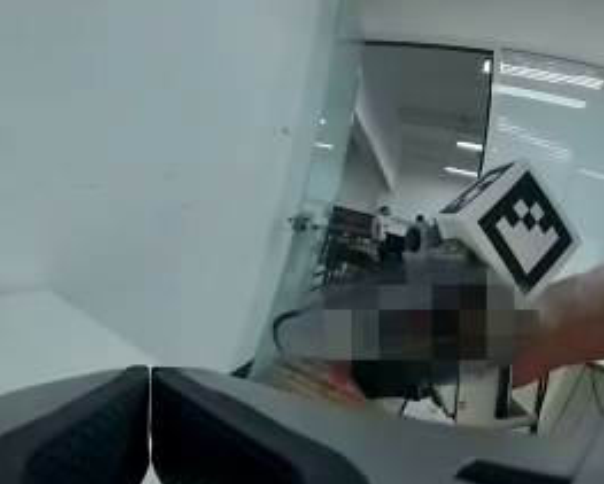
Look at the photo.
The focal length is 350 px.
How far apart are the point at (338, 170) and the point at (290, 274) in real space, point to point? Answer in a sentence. From the point at (338, 170) to the point at (290, 274) it is 82.9cm.
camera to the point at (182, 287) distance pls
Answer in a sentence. The scene depth at the point at (182, 287) is 112.4cm.
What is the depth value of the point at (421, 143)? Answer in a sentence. The scene depth at the point at (421, 143) is 653.9cm.
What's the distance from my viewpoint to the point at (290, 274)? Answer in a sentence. Along the camera's viewing axis, the point at (290, 274) is 194.7cm out.
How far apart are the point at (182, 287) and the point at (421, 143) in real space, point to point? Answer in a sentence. The point at (421, 143) lies at a distance from the point at (182, 287) of about 629.9cm.
